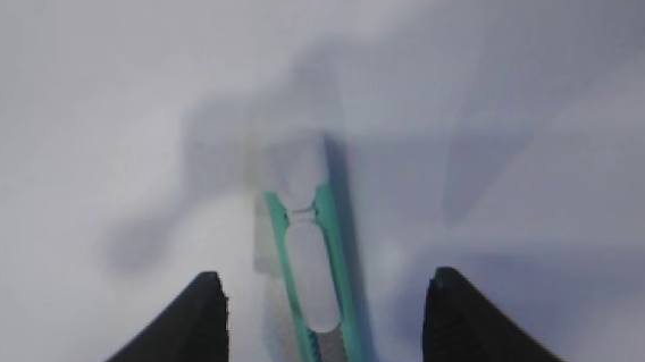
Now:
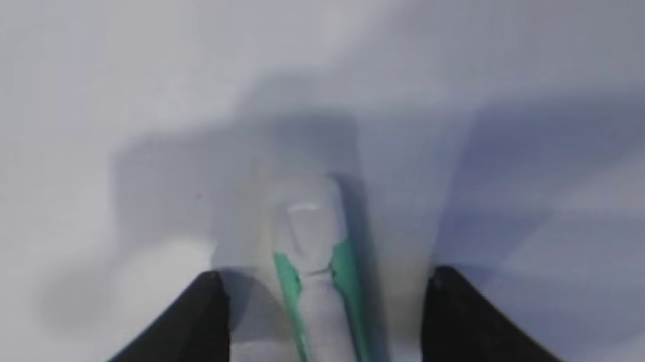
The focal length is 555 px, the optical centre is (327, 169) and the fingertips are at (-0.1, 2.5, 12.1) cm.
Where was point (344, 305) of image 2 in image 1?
[325, 240]
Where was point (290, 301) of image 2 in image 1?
[279, 236]
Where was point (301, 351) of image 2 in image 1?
[289, 284]
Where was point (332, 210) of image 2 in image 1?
[315, 154]
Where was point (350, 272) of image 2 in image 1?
[331, 212]
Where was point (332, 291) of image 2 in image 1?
[315, 227]
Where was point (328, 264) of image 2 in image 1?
[312, 204]
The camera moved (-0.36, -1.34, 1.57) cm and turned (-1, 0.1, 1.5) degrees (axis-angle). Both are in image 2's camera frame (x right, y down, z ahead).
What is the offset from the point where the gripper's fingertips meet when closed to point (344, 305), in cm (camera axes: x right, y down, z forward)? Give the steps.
In image 1: (325, 240)
Lens distortion: small
Without the rotation = (325, 240) rotated by (1, -0.1, -1.5) degrees = (326, 230)
Parallax in y = 230 - 305 = -75 px
Pixels from centre = 230 - 169 = 61 px
Depth = (focal length * move down - pixels from centre * move ahead) / parallax = (555 * (-1.34) - 61 * 1.57) / (-75) = (-743.7 - 95.77) / (-75) = -839.47 / (-75) = 11.2 cm
Right of the camera = (x - centre x) * depth / focal length = (344 - 327) * 11.2 / 555 = 0.3 cm
Down from the camera = (y - centre y) * depth / focal length = (305 - 169) * 11.2 / 555 = 2.7 cm
Offset = (right, down, depth) - fingertips = (0.3, 2.7, 11.2) - (-0.1, 2.5, 12.1) = (0.4, 0.2, -0.9) cm
Between the fingers? yes
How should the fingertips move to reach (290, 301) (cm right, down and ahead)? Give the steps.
In image 1: (279, 236)
Lens distortion: small
Without the rotation = (279, 236) rotated by (1, -0.1, -1.5) degrees = (280, 227)
Parallax in y = 227 - 301 = -74 px
Pixels from centre = 227 - 169 = 58 px
Depth = (focal length * move down - pixels from centre * move ahead) / parallax = (555 * (-1.34) - 58 * 1.57) / (-74) = (-743.7 - 91.06) / (-74) = -834.76 / (-74) = 11.3 cm
Right of the camera = (x - centre x) * depth / focal length = (290 - 327) * 11.3 / 555 = -0.8 cm
Down from the camera = (y - centre y) * depth / focal length = (301 - 169) * 11.3 / 555 = 2.7 cm
Offset = (right, down, depth) - fingertips = (-0.8, 2.7, 11.3) - (-0.1, 2.5, 12.1) = (-0.7, 0.2, -0.8) cm
Between the fingers? yes
